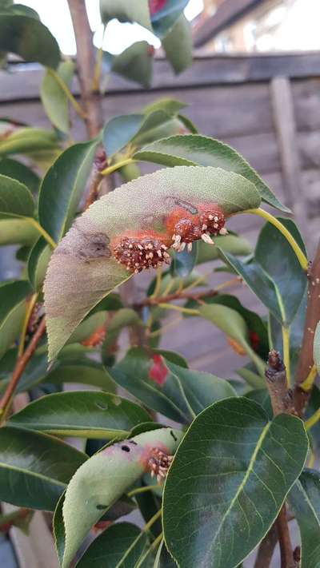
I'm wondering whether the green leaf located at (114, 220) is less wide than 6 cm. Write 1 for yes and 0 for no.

1

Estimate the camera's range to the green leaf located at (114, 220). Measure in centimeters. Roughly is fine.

24 cm.

